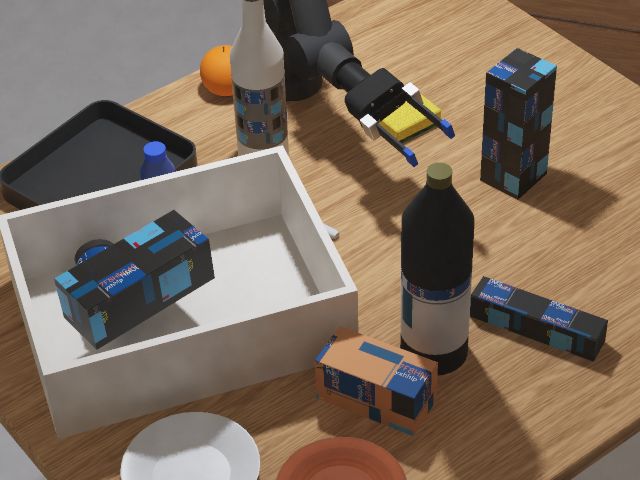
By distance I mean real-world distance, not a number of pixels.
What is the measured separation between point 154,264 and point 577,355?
1.829 feet

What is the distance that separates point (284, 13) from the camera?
7.619 ft

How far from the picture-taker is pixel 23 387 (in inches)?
79.82

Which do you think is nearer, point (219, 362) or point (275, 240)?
point (219, 362)

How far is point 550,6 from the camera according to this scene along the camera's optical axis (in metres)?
3.298

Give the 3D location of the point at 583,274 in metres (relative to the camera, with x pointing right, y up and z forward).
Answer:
(0.359, -0.047, 2.146)

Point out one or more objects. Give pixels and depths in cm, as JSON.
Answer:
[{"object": "bottle", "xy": [437, 272], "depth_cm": 189.2}]

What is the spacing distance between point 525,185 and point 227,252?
0.438 m

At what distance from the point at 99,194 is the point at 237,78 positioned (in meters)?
0.267

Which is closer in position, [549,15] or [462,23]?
[462,23]

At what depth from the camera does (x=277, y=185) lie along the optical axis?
7.236 feet

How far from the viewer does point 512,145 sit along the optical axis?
2.199 m

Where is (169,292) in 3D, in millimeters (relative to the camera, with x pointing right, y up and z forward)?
(-193, -67, 2013)

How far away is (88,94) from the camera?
3.980 metres

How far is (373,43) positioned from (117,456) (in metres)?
0.900

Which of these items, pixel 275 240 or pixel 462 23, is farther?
pixel 462 23

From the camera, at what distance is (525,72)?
2.149 meters

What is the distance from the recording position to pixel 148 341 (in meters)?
1.916
